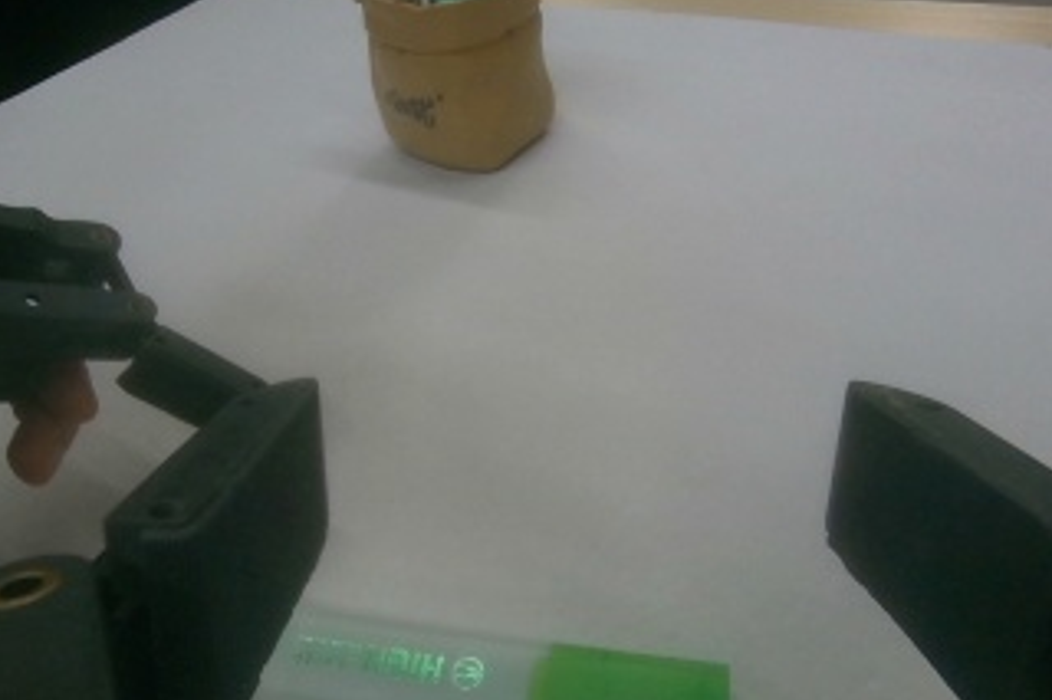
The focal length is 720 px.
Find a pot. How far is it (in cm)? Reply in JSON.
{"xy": [461, 67], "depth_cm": 29.7}
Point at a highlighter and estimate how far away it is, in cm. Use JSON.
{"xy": [507, 681], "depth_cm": 17.1}
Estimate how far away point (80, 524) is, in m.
0.23
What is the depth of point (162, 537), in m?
0.06
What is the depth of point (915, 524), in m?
0.08
